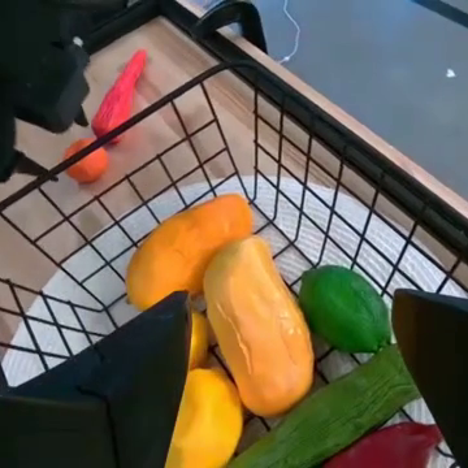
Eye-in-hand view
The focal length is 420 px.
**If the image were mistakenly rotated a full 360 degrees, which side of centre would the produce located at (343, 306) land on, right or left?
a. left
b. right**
b

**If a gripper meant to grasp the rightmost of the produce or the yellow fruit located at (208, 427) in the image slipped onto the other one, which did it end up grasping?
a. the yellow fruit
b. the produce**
a

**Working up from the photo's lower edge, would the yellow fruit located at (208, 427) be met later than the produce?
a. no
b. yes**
a

